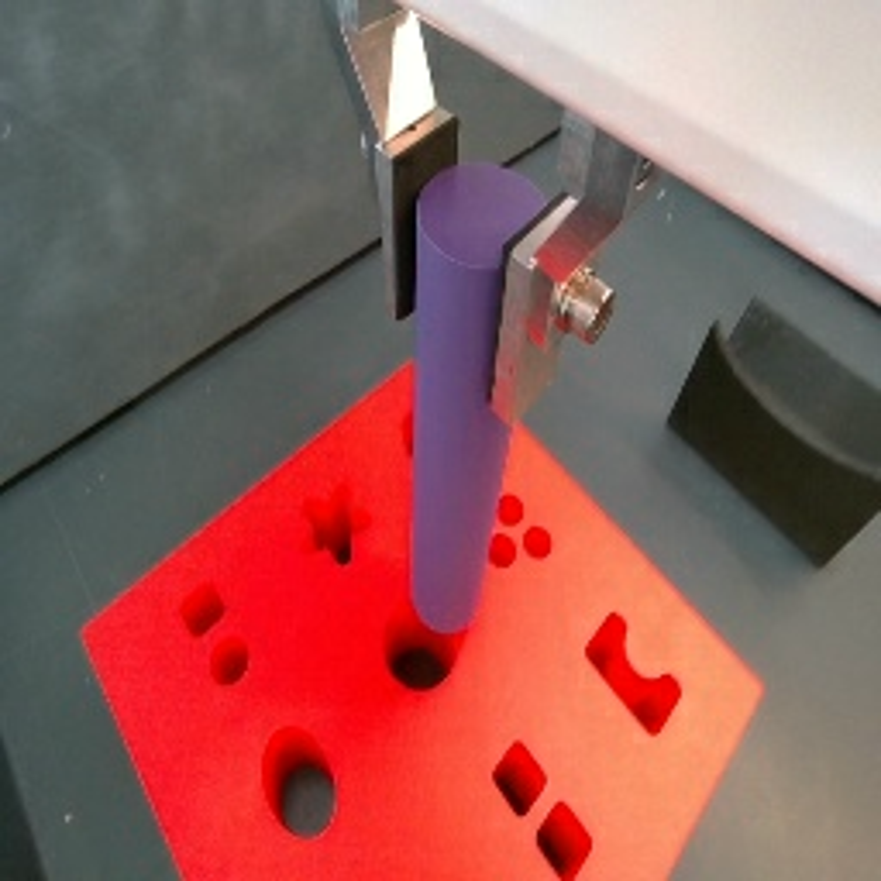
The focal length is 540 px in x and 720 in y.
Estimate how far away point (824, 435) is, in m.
0.382
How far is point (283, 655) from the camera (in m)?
0.246
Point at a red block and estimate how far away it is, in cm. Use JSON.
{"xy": [590, 717], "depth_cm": 24.0}
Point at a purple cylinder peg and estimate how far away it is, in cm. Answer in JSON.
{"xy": [466, 221], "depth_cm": 13.0}
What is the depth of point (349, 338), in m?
0.412
